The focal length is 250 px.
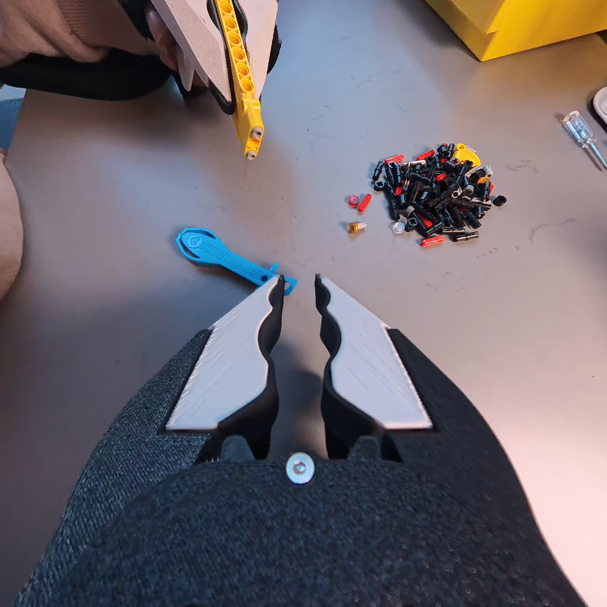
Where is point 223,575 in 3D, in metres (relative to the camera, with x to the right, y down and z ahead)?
(-0.012, 0.042, 0.039)

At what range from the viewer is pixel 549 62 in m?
0.249

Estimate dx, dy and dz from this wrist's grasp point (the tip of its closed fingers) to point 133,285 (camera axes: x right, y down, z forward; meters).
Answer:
(-0.119, 0.002, 0.026)

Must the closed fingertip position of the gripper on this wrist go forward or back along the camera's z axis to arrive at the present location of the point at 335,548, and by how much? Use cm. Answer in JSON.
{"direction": "back", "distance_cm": 11.1}

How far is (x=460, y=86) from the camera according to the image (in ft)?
0.790

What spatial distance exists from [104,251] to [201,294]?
0.084 m

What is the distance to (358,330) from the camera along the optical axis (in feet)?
0.309

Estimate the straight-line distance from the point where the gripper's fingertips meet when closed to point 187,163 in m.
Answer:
0.156

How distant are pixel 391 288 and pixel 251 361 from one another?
0.125 meters

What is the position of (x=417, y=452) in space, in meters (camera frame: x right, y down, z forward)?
(0.026, 0.034, 0.058)

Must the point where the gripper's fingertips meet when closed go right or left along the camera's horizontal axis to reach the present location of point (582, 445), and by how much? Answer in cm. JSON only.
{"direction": "right", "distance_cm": 15.5}

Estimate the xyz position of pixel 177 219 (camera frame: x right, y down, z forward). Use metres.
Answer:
(-0.097, -0.065, 0.196)

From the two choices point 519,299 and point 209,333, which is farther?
point 519,299

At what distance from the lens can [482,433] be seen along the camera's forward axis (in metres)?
0.062

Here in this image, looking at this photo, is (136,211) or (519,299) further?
(136,211)

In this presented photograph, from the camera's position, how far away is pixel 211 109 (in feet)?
0.775

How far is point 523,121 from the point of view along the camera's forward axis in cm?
22.4

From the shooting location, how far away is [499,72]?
24.6 centimetres

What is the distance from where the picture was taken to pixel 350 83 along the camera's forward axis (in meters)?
0.245

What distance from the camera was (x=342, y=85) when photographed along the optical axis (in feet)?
0.801

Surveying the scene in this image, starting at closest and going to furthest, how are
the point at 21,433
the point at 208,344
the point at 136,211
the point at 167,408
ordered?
the point at 167,408, the point at 208,344, the point at 21,433, the point at 136,211

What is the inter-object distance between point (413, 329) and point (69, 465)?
0.710 feet

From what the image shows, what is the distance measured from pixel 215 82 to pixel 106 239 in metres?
0.138

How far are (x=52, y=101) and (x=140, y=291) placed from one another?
233 mm

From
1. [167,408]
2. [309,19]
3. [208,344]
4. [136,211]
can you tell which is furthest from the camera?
[309,19]

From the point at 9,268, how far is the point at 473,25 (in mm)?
445

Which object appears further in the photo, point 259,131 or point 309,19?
point 309,19
